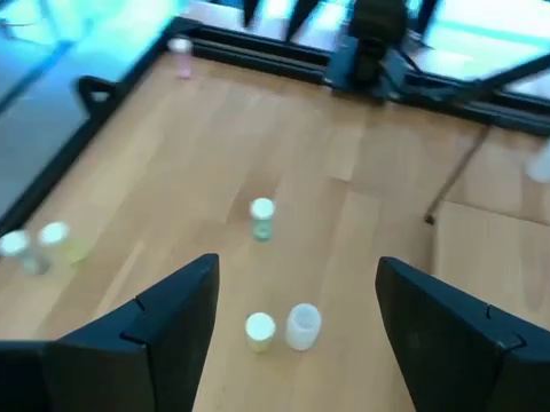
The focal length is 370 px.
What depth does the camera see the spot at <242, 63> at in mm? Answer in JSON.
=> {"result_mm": 661}
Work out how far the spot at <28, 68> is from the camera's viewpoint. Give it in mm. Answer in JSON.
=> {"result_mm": 2005}
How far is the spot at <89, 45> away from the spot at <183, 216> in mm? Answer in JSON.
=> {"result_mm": 2141}
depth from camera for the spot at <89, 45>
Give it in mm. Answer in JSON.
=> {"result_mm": 2139}
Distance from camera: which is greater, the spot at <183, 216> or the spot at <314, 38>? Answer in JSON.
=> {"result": "spot at <314, 38>"}
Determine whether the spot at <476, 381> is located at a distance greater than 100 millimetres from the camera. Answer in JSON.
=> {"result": false}
